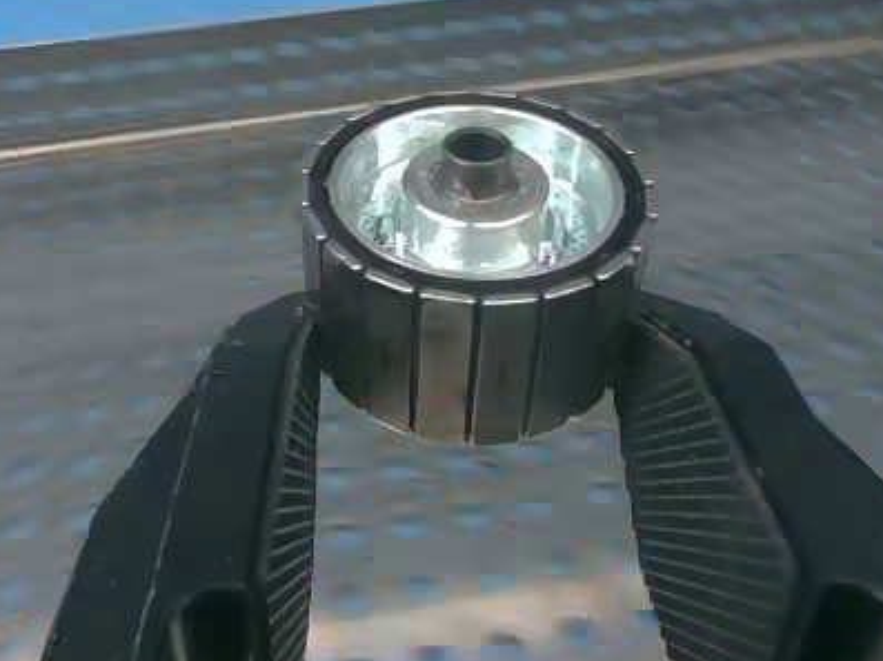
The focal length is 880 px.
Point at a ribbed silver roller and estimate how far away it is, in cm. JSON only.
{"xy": [479, 223], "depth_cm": 8.7}
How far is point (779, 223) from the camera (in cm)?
28.7
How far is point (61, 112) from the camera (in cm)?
31.1
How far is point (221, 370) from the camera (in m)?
0.080
